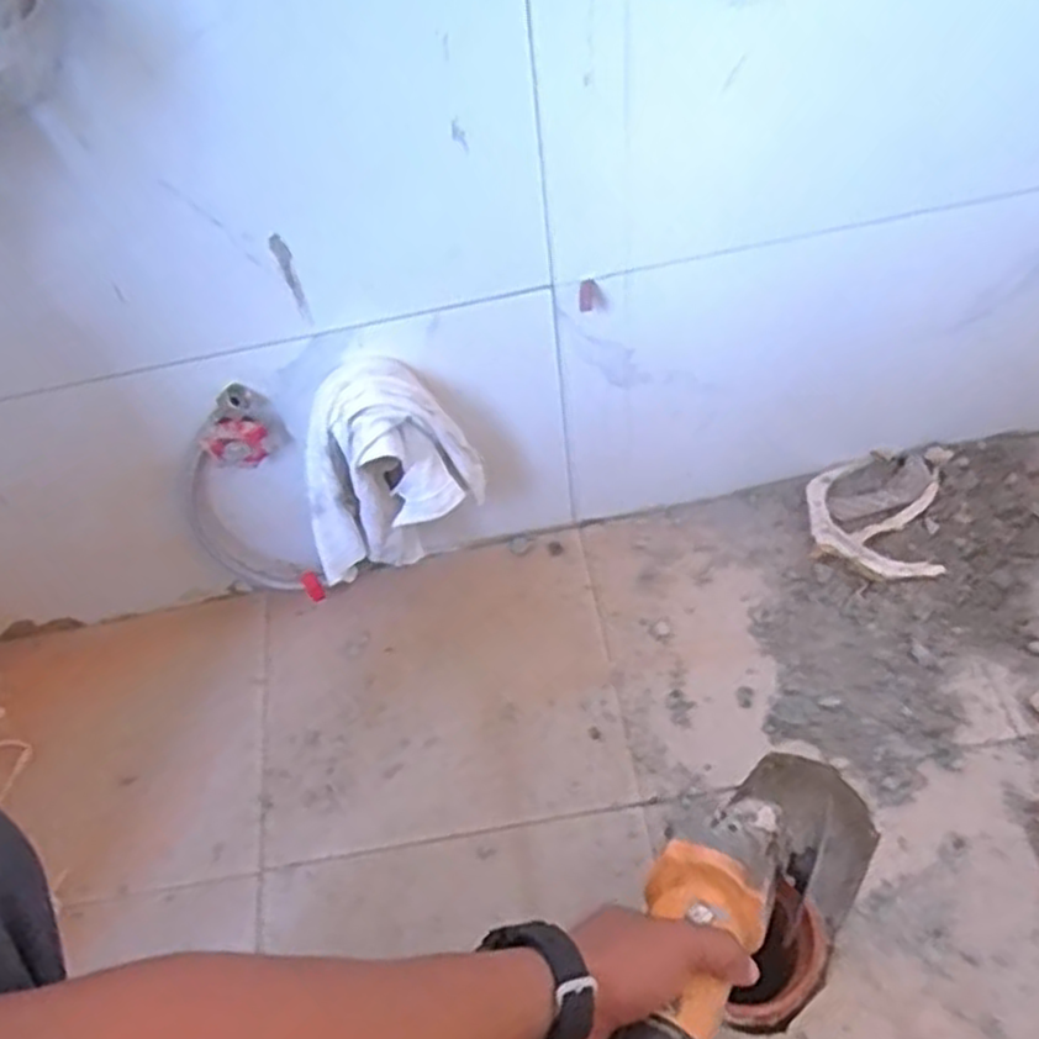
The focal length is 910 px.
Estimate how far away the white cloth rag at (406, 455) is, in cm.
69.2
